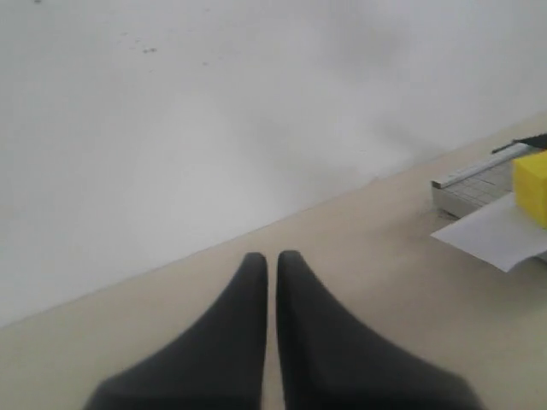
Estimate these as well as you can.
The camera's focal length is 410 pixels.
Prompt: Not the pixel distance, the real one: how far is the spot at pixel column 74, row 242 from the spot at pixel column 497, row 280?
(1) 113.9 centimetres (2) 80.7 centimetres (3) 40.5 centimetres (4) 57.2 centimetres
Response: (4)

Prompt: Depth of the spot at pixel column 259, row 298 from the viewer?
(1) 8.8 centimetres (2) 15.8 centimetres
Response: (1)

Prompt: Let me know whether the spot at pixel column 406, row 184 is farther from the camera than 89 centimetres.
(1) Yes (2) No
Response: (2)

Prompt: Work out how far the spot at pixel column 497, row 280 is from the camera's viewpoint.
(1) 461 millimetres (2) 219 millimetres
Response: (1)

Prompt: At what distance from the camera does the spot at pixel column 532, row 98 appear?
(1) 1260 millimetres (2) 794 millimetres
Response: (2)

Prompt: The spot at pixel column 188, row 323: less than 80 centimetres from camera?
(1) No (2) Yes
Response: (2)

